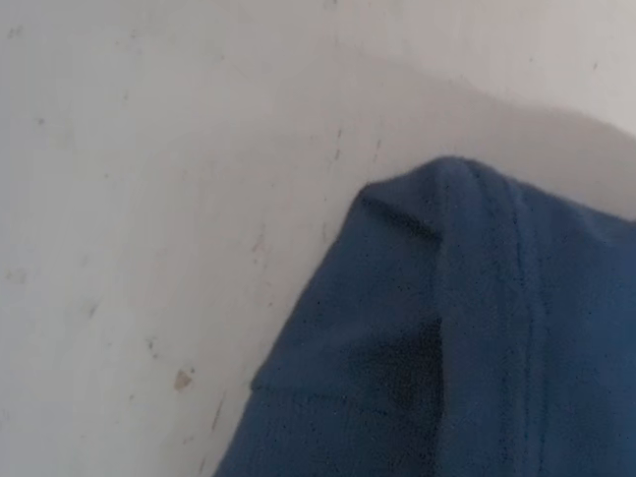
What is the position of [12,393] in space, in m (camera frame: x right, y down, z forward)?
(-0.051, 0.025, 0.124)

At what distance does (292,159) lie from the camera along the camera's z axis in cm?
12.6

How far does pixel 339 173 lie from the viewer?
4.96 inches

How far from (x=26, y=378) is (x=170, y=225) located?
3.4 cm

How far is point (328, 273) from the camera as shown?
0.12m

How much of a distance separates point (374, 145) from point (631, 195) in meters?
0.06

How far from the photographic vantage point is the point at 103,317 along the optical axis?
0.408 ft

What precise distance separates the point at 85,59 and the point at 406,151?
0.06 m

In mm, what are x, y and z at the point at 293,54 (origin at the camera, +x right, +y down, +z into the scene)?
(-3, -32, 125)

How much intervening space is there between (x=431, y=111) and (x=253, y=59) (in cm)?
3.5

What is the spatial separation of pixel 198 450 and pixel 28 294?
3.9 centimetres

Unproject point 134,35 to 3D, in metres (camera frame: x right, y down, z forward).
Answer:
(-0.031, -0.034, 0.124)

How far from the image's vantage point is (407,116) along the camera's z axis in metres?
0.13

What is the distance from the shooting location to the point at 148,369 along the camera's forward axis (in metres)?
0.12

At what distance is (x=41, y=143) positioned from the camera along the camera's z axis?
123mm

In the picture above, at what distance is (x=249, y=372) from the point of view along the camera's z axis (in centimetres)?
12.5

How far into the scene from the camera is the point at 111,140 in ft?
0.41

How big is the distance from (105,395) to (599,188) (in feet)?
0.34
